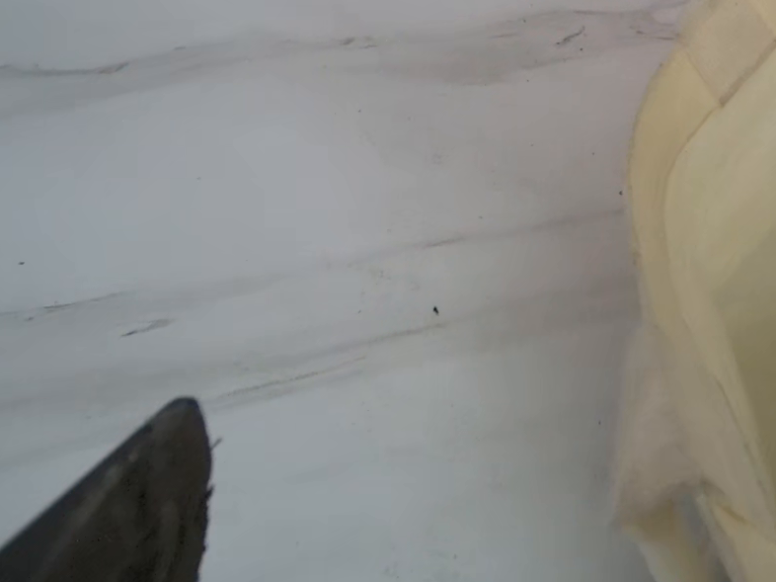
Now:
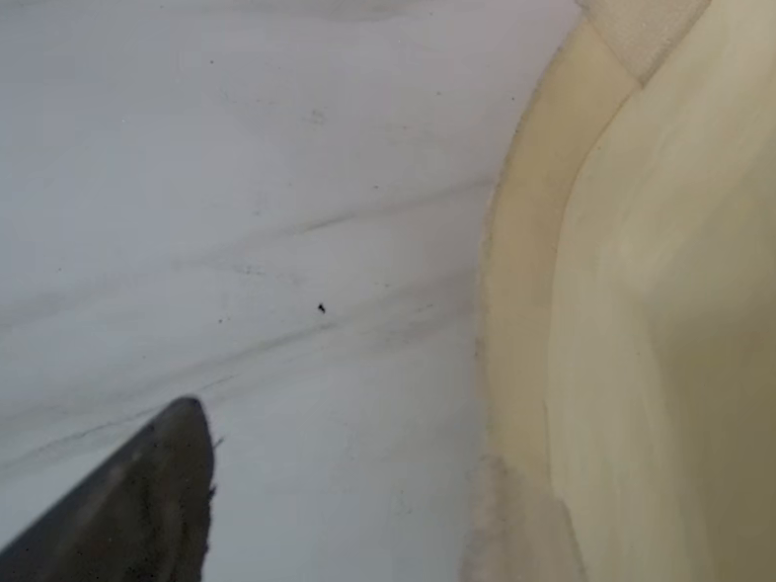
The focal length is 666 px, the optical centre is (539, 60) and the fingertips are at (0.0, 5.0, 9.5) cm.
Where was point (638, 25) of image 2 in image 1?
[720, 55]
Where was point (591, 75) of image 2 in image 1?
[684, 90]
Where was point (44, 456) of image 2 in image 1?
[233, 399]
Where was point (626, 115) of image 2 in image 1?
[708, 128]
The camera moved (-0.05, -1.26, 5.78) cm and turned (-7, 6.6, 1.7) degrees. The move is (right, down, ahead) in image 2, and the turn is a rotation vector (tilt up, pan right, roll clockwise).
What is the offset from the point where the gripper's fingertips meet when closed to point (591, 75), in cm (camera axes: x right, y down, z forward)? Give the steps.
Match in image 1: (684, 90)
Lens distortion: small, but non-square pixels can throw off triangulation
Depth ≈ 18.7 cm
Right of the camera = (x - centre x) × depth / focal length = (591 - 539) × 18.7 / 666 = 1.5 cm
Down from the camera = (y - centre y) × depth / focal length = (75 - 60) × 18.7 / 666 = 0.4 cm
Offset = (right, down, depth) - fingertips = (1.5, 0.4, 18.7) - (0.0, 5.0, 9.5) = (1.5, -4.6, 9.2) cm
Is that point where the fingertips would close? no
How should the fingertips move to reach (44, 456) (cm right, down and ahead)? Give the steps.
Match in image 1: (233, 399)
Lens distortion: small
With the camera's turn undone = (233, 399) rotated by (7, -6.6, -1.7) degrees = (164, 329)
Parallax in y = 329 - 456 = -127 px
Pixels from centre = 329 - 60 = 269 px
Depth = (focal length × move down - pixels from centre × move ahead) / parallax = (666 × (-1.26) - 269 × 5.78) / (-127) = (-839.16 - 1554.82) / (-127) = -2393.98 / (-127) = 18.9 cm
Right of the camera ≈ -14.1 cm
Down from the camera ≈ 10.6 cm
Offset = (right, down, depth) - fingertips = (-14.1, 10.6, 18.9) - (0.0, 5.0, 9.5) = (-14.1, 5.6, 9.4) cm
Is that point where the fingertips would close? no
